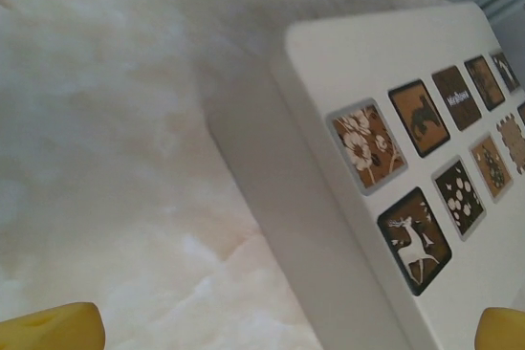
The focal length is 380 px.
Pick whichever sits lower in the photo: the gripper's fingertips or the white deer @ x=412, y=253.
The gripper's fingertips are lower in the photo.
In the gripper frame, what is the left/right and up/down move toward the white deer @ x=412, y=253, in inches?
It's 2.1 inches to the right and 1.1 inches down.
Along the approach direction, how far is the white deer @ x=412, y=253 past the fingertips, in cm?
About 6.7 centimeters.
